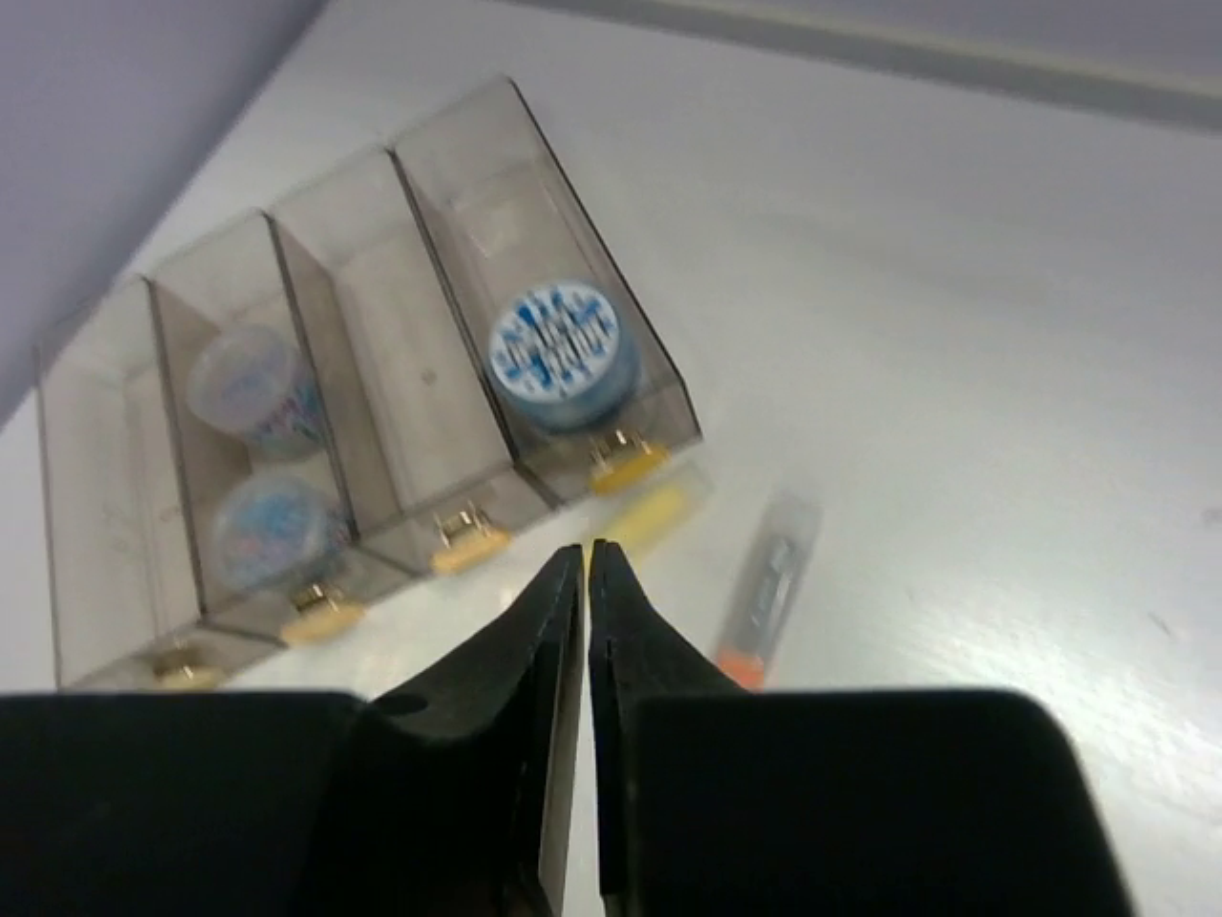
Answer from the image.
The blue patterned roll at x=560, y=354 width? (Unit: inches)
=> That'd be about 2.4 inches.
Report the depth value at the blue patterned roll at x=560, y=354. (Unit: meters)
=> Its depth is about 0.323 meters.
